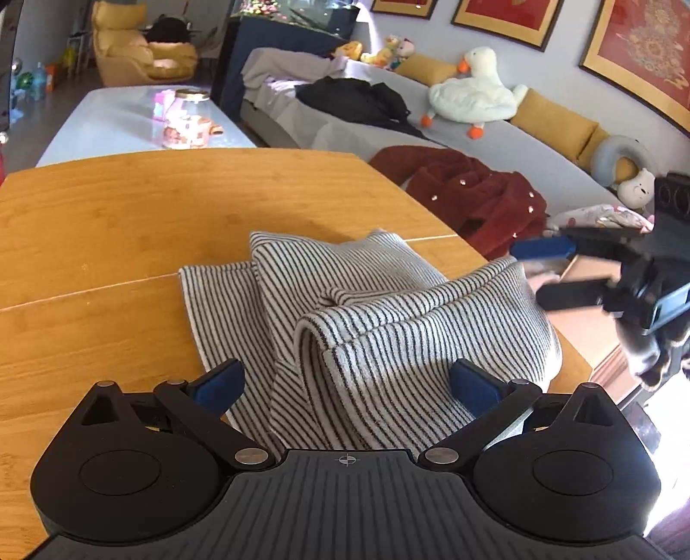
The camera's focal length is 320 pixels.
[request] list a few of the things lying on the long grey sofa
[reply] white plush bird, yellow cushions, black cloth, grey neck pillow
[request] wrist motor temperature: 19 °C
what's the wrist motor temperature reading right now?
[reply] 19 °c
[request] How far is the spot at pixel (524, 85) from where the picture was taken (millimetres)? No need to be exact.
[reply] 1224 mm
[request] Depth reading at the spot at pixel (211, 223) (millimetres)? No need to be exact.
[reply] 276 mm
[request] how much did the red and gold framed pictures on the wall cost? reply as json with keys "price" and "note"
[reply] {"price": null, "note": "can't tell the price from a photo"}
[request] How far apart are the desk near (129, 215) and the spot at pixel (524, 85) in real space, point to point (millimetres)? No need to be exact.
[reply] 1806 mm
[request] Tell me if the desk near (129, 215) is nearer to the camera than 500 mm. (yes/no)
[reply] yes
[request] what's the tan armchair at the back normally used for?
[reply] sitting and relaxing
